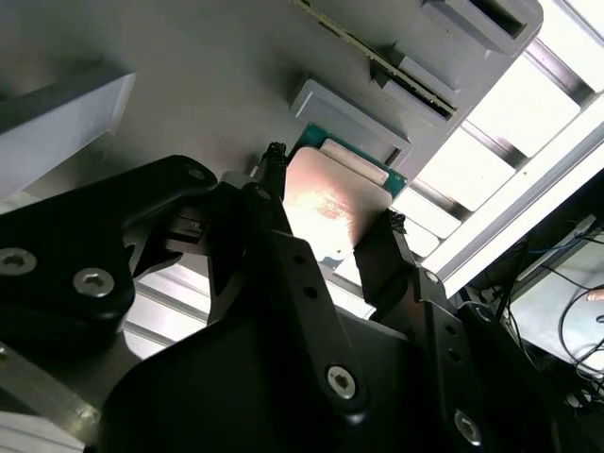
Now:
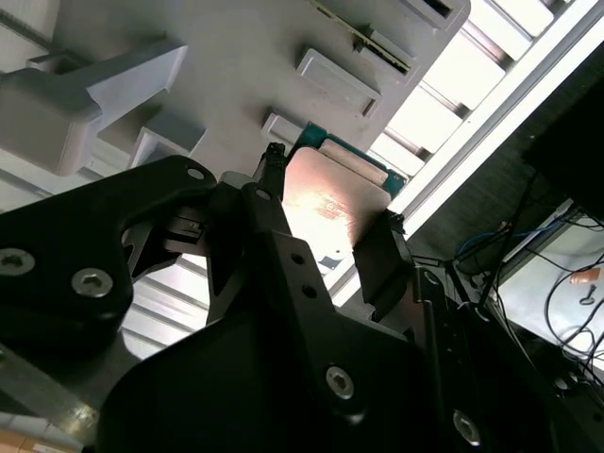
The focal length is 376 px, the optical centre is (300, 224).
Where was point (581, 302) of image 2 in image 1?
[598, 320]
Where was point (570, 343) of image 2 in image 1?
[585, 362]
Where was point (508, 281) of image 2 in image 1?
[520, 298]
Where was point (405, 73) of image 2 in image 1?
[448, 117]
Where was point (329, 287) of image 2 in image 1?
hidden
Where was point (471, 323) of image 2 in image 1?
on the gripper
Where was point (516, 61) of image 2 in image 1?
[597, 95]
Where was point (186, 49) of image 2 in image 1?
[133, 78]
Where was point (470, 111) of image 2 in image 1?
[527, 159]
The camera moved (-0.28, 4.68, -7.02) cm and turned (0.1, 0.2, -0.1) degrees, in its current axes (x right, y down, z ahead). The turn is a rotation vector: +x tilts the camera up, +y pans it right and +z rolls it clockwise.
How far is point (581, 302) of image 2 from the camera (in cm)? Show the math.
Same point in image 1: (598, 320)
Lens distortion: small
Corrected for the turn = (598, 320) rotated by (-0.1, -0.2, 0.1) degrees = (596, 321)
Parallax in y = 321 - 302 = 19 px
Pixels from centre = 321 - 224 = 97 px
Depth = (focal length × move down - pixels from centre × move ahead) / parallax = (376 × 4.68 - 97 × (-7.02)) / 19 = (1759.68 - (-680.94)) / 19 = 2440.62 / 19 = 128.5 cm
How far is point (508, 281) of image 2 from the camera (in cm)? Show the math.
Same point in image 1: (520, 298)
Lens distortion: small
Corrected for the turn = (520, 298) rotated by (-0.1, -0.2, 0.1) degrees = (518, 299)
Parallax in y = 299 - 281 = 18 px
Pixels from centre = 299 - 224 = 75 px
Depth = (focal length × move down - pixels from centre × move ahead) / parallax = (376 × 4.68 - 75 × (-7.02)) / 18 = (1759.68 - (-526.5)) / 18 = 2286.18 / 18 = 127.0 cm
